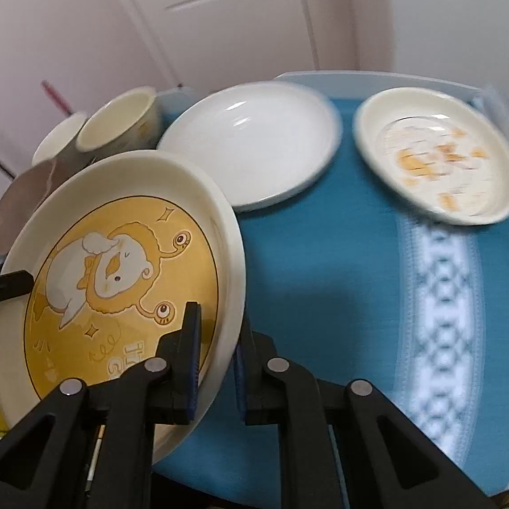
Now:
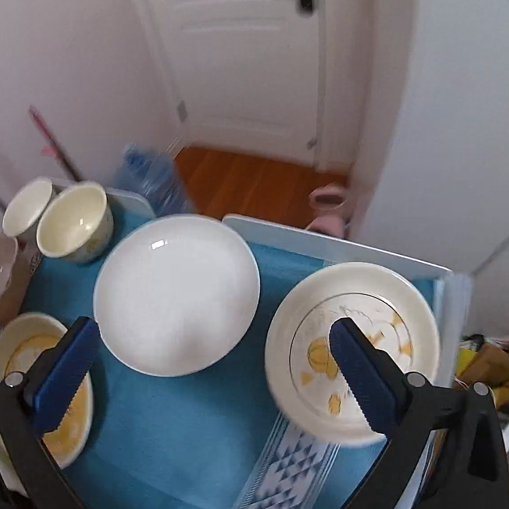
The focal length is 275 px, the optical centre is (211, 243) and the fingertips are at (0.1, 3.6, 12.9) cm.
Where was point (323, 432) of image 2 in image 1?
[454, 218]
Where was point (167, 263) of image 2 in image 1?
[233, 120]
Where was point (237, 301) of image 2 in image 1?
[315, 130]
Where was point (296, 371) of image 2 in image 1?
[397, 177]
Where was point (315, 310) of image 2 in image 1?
[388, 129]
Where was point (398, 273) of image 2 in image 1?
[440, 93]
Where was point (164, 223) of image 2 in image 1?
[218, 95]
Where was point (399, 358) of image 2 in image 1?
[477, 160]
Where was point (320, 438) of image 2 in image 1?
[453, 224]
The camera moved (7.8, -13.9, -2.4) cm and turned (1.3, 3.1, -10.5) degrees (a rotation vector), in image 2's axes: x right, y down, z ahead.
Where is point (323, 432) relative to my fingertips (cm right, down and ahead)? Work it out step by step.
Same point in image 1: (454, 218)
Lens distortion: too large to triangulate
Depth ~ 17.2 cm
Right of the camera ~ 9.1 cm
Down from the camera ~ 15.4 cm
Offset = (right, down, depth) - fingertips = (9.1, 15.4, 17.2) - (0.1, 3.6, 12.9) = (9.0, 11.8, 4.3) cm
Would the fingertips close on that exact spot? no
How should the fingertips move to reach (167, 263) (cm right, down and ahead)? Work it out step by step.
Same point in image 1: (233, 120)
Lens distortion: small
Corrected for the turn = (233, 120) rotated by (-1.3, -3.1, 10.5) degrees = (239, 133)
Disparity in y = 133 - 263 = -130 px
Pixels from centre = 133 - 243 = -110 px
Depth = (focal length * move down - pixels from centre * move ahead) / disparity = (275 * (-13.9) - (-110) * (-2.4)) / (-130) = (-3822.5 - 264) / (-130) = -4086.5 / (-130) = 31.4 cm
Right of the camera ~ -5.2 cm
Down from the camera ~ 2.3 cm
Offset = (right, down, depth) - fingertips = (-5.2, 2.3, 31.4) - (0.1, 3.6, 12.9) = (-5.3, -1.3, 18.5) cm
Would the fingertips close on that exact spot? no
